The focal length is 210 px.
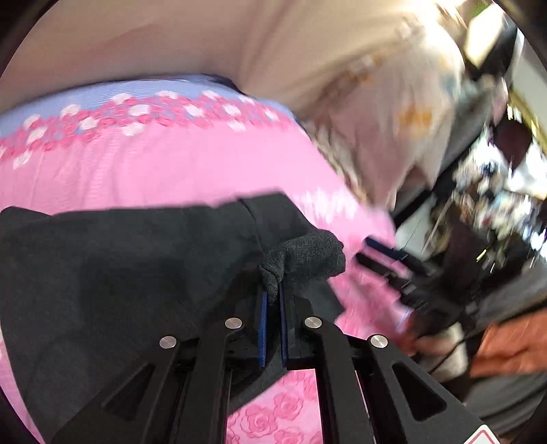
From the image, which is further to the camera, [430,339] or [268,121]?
[268,121]

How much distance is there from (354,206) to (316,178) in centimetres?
9.5

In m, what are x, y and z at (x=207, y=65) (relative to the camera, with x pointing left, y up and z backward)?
(0.152, 0.374, -0.356)

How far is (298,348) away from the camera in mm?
65

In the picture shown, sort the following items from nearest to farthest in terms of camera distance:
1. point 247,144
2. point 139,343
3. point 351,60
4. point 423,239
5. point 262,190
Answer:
point 139,343, point 262,190, point 247,144, point 351,60, point 423,239

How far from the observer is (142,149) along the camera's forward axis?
0.733ft

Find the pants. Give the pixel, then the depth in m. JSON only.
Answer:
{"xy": [120, 273], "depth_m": 0.121}

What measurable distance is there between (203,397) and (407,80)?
1.985 feet

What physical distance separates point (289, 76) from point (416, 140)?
34.8 centimetres

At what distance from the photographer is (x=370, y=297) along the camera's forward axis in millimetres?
281

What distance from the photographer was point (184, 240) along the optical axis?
6.18 inches

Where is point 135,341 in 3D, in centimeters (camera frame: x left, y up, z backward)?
(9.5, -7.7, -10.6)

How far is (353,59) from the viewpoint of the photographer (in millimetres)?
396

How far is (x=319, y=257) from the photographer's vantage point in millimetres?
134

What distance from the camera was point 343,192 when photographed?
416 mm

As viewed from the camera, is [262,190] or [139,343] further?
[262,190]

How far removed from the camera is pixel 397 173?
46.7 cm

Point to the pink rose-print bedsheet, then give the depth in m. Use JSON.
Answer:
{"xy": [154, 164], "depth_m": 0.222}

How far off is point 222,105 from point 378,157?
39.5 cm
